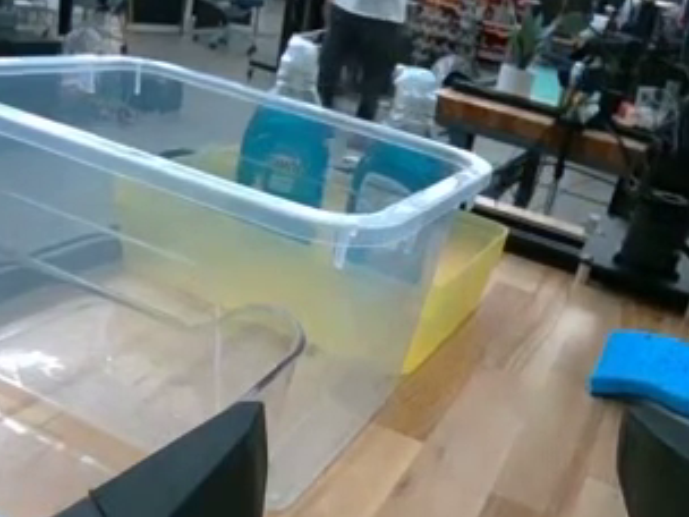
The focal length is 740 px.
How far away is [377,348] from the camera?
370 mm

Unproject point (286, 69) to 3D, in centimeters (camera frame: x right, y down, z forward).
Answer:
(-4.5, -14.8, 59.8)

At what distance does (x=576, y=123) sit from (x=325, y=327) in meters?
1.647

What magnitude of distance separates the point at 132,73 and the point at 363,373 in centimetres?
25.7

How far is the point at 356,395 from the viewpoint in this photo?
372mm

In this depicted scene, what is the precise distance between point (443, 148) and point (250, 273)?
16.5 cm

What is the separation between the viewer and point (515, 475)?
39.4 cm

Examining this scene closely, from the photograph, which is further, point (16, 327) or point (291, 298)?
point (16, 327)

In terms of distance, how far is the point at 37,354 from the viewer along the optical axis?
1.237 feet

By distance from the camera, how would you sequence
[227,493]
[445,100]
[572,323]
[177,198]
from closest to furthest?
[227,493] → [177,198] → [572,323] → [445,100]

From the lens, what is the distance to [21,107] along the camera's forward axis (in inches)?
16.64

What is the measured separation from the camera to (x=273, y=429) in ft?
1.017

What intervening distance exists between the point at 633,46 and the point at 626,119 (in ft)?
0.629

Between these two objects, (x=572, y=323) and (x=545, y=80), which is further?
(x=545, y=80)

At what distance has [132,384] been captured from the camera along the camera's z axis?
1.159 ft

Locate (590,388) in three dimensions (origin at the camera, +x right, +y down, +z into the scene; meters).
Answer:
(0.173, 0.091, 0.501)

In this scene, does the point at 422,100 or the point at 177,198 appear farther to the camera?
the point at 422,100

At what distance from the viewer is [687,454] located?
84 mm

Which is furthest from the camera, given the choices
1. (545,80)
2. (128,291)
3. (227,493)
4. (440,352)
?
(545,80)

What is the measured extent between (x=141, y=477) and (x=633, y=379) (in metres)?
0.455

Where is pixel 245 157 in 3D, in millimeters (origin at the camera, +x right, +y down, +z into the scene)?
(-62, -63, 477)

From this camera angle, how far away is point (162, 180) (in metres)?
0.290

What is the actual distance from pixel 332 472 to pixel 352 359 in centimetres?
7.4
